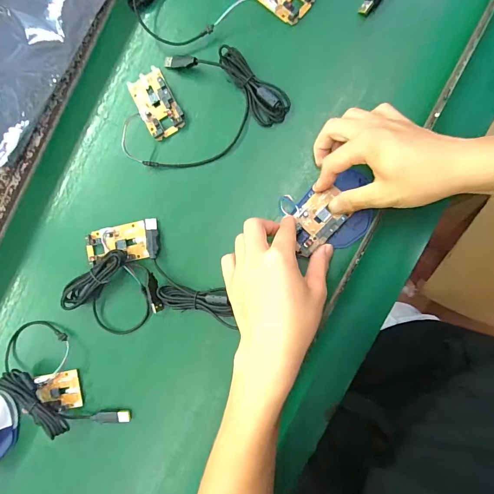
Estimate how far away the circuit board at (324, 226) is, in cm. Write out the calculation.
Edge pixels: (335, 187), (298, 254)
True size ≈ 8.3 cm
Apparent size = √((335 − 298)² + (254 − 187)²) = 77 px
Focal length ≈ 350 px
Depth = focal length × true size ÷ apparent size = 350 × 8.3 ÷ 77 = 37.7 cm
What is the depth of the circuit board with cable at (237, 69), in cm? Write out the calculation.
Edge pixels: (126, 121), (284, 120)
True size ≈ 18.1 cm
Apparent size = √((284 − 126)² + (121 − 120)²) = 158 px
Depth = focal length × true size ÷ apparent size = 350 × 18.1 ÷ 158 = 40.1 cm
